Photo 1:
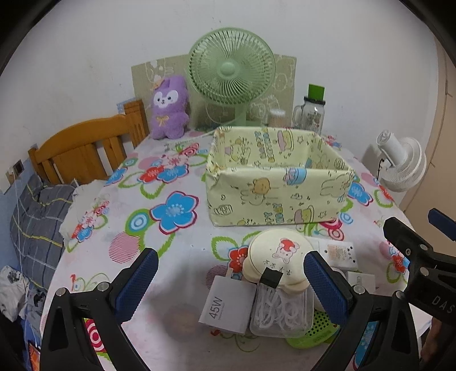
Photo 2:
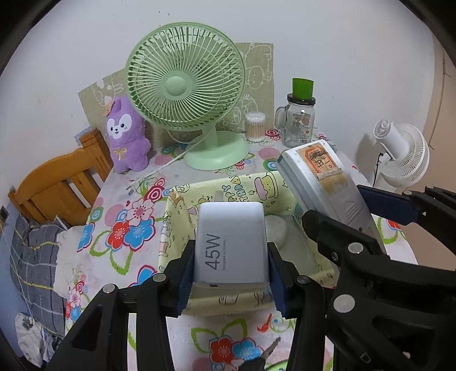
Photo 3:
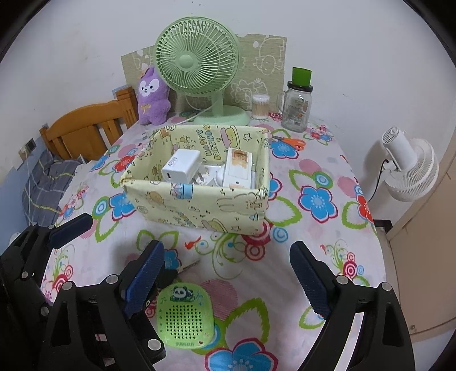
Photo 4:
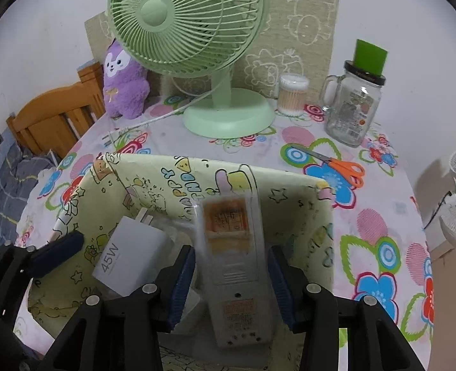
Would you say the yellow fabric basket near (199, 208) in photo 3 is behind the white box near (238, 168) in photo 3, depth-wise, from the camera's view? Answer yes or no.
No
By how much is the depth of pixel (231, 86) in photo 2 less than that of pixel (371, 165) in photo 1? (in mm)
468 millimeters
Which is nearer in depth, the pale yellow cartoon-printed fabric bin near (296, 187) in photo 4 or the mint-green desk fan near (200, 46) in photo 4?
The pale yellow cartoon-printed fabric bin
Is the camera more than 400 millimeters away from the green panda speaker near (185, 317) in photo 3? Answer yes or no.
No
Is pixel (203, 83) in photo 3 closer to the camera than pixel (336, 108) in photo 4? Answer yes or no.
No
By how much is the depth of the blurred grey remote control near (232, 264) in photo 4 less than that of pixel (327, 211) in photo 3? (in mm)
160 millimeters
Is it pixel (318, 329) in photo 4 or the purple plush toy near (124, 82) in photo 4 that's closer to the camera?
Pixel (318, 329) in photo 4
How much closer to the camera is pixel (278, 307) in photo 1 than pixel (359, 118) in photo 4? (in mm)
111 millimeters
